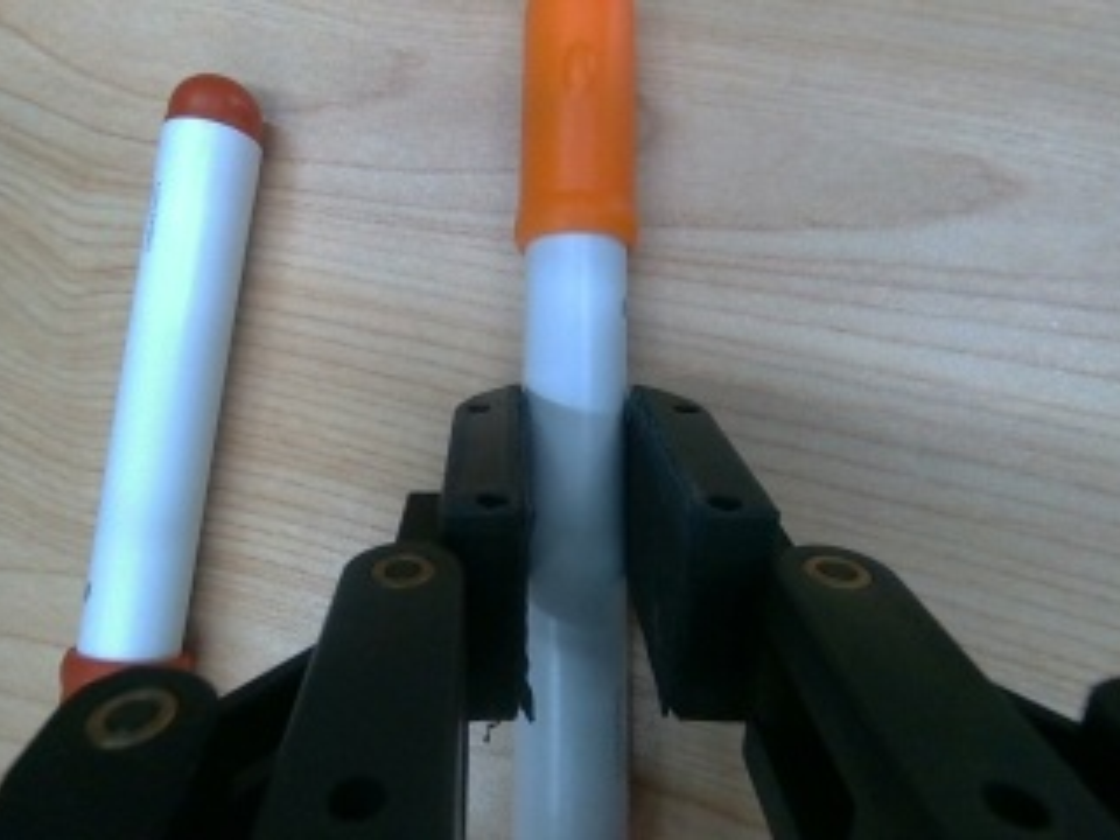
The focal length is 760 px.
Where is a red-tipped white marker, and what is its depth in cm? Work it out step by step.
Location: (166, 376)
Edge pixels: (121, 383), (221, 402)
Span in the image = sqrt((221 - 121)^2 + (402 - 383)^2) = 102 px
Actual span: about 1.4 cm
Depth = focal length * actual span / span in the image = 760 * 1.4 / 102 = 10.4 cm
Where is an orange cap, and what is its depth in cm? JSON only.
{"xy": [579, 141], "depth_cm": 9.1}
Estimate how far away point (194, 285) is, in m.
0.113
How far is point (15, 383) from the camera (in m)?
0.132
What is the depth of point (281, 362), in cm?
12.4
